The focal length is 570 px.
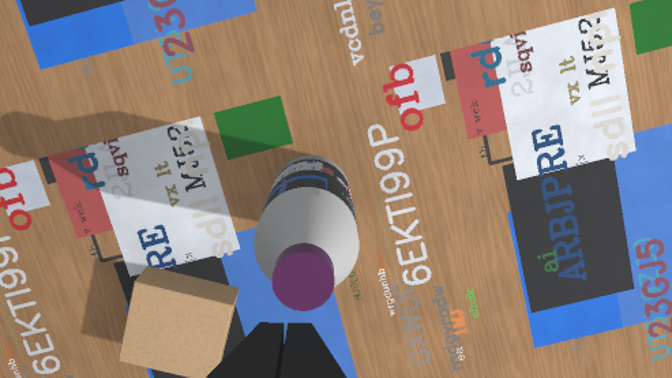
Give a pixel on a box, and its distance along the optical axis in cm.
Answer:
[177, 322], 42.8 cm

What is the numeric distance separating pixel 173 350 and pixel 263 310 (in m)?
0.075

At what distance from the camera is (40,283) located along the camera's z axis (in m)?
0.454

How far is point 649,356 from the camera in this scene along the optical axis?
18.87 inches

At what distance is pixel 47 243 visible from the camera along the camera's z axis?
0.446m

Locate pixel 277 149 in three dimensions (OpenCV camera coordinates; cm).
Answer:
(-4.4, -3.0, 43.2)

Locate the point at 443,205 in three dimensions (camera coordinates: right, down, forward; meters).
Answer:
(0.083, 0.013, 0.445)

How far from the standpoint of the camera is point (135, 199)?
0.439m

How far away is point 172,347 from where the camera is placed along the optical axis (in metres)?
0.433

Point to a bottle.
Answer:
(307, 232)

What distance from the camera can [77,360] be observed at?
471 mm

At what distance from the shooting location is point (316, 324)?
1.531 ft

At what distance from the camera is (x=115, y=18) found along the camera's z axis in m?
0.407

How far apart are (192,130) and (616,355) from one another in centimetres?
38.7

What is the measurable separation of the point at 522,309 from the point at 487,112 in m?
0.163
